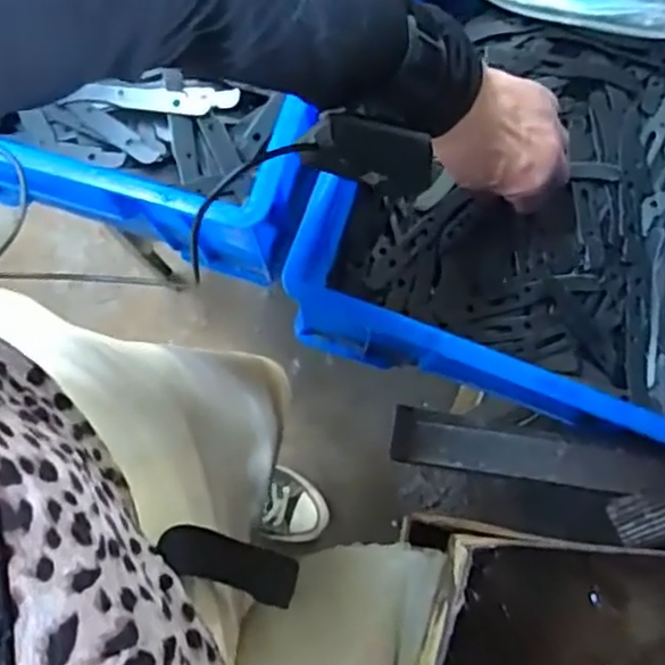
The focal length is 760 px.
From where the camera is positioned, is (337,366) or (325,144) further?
(337,366)

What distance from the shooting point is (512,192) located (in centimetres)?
47.8

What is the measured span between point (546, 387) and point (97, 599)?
316 mm

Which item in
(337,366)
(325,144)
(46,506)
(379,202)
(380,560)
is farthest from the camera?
(337,366)

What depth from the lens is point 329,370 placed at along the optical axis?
1241 millimetres

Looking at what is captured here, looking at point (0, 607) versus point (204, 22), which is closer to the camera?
point (0, 607)

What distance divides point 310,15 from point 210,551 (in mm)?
229

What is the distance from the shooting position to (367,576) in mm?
463

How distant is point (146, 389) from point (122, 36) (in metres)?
0.21

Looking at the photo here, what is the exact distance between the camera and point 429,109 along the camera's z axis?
394 millimetres

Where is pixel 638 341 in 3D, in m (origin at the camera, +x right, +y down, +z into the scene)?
(0.223, 0.006, 0.540)

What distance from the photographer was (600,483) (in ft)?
1.61

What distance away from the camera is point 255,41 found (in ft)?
0.97

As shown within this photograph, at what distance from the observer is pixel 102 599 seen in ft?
0.62

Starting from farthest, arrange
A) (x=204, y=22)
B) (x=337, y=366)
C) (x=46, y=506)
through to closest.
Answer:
(x=337, y=366), (x=204, y=22), (x=46, y=506)

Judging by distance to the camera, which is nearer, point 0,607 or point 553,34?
point 0,607

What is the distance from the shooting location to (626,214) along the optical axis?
22.10 inches

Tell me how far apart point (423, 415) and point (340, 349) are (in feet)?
0.29

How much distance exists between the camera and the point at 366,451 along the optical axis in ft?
3.85

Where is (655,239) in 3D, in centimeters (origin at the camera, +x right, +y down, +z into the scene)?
(24.4, -7.0, 55.4)

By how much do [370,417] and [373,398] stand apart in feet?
0.10

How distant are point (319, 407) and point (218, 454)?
0.75m

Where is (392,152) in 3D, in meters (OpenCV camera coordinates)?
(0.031, -0.092, 0.378)
